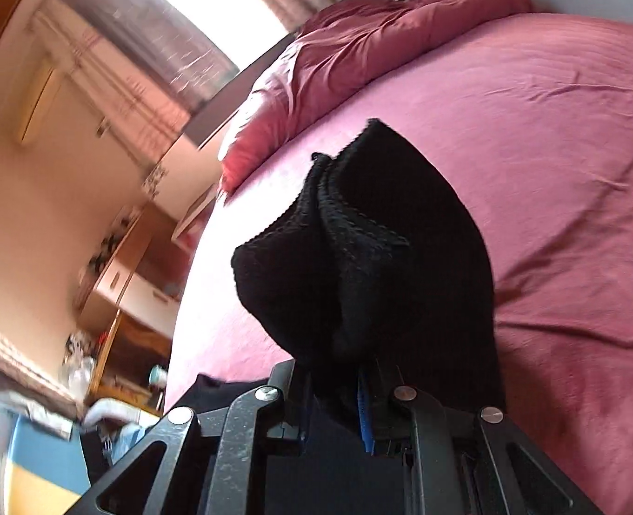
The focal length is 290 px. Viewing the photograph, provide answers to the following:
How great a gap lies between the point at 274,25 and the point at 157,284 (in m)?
1.977

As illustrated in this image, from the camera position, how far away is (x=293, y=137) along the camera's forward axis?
1.041 m

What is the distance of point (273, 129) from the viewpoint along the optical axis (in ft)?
3.302

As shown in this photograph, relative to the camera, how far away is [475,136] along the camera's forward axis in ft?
1.280

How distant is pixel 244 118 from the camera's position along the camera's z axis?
1.074 meters

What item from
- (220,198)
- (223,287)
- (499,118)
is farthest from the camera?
(220,198)

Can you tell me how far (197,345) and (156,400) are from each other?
1.064 metres

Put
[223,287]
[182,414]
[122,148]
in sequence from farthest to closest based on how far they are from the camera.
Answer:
[122,148]
[223,287]
[182,414]

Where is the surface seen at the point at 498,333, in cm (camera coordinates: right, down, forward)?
(16.2, 6.8, 21.3)

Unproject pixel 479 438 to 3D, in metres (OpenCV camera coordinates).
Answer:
(0.043, 0.048, 0.056)

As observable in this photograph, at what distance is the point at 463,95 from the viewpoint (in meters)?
0.490

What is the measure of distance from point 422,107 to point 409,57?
489 mm

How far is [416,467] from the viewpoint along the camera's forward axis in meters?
0.048

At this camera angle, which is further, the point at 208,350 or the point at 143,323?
the point at 143,323

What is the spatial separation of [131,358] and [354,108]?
1798mm

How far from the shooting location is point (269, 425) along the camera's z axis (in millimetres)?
70

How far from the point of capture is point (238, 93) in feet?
4.944

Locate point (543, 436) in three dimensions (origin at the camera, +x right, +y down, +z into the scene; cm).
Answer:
(17.2, 13.6, 13.4)

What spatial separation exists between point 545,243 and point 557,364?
126 mm

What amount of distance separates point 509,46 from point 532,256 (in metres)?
0.742

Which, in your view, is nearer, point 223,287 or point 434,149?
point 434,149

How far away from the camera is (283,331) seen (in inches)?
3.42

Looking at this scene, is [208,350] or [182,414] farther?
[208,350]
